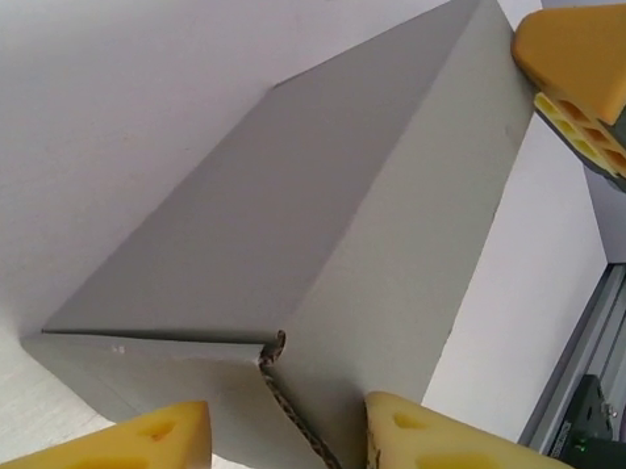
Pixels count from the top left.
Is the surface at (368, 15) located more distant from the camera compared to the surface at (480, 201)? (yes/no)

yes

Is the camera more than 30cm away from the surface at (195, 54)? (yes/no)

no

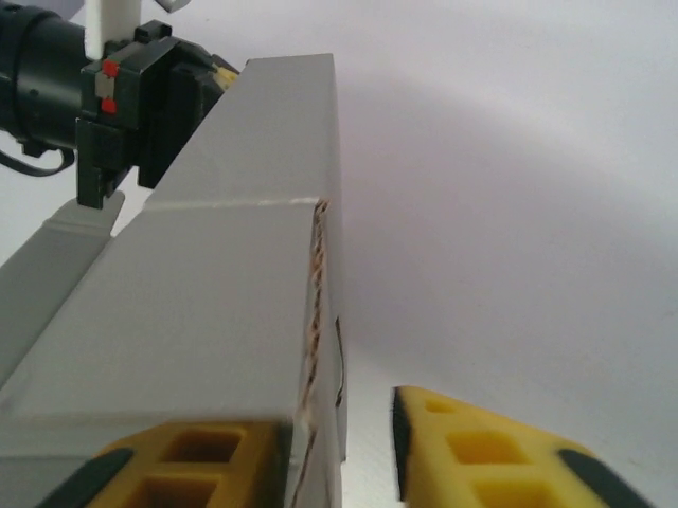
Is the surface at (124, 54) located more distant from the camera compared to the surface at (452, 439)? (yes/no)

yes

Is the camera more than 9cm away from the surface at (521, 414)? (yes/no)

yes

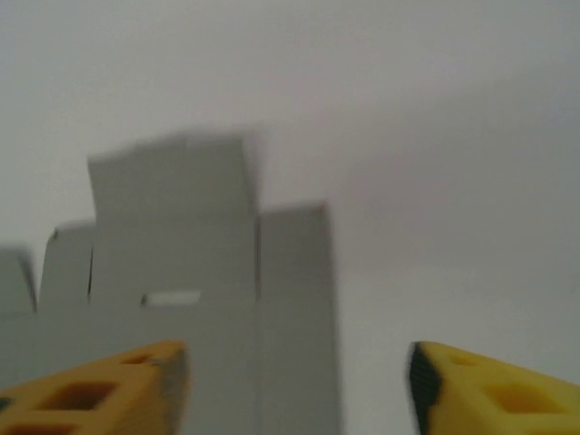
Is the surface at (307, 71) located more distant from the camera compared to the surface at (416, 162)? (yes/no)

yes

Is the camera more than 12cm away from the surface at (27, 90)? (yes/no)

yes

